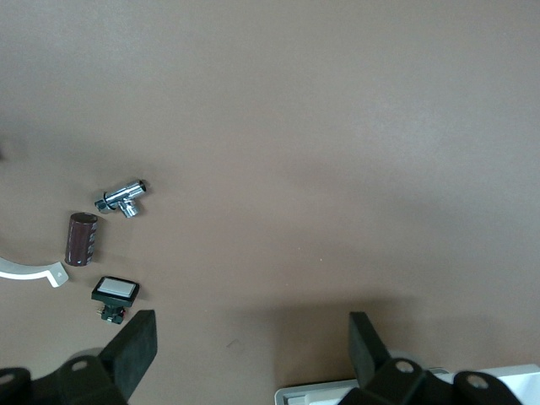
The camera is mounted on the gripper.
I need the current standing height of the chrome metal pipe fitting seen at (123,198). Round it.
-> 0.02 m
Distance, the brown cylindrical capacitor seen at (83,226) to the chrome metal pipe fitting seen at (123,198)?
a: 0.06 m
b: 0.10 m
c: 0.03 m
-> a: 0.06 m
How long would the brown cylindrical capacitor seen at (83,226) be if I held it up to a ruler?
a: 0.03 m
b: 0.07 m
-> b: 0.07 m
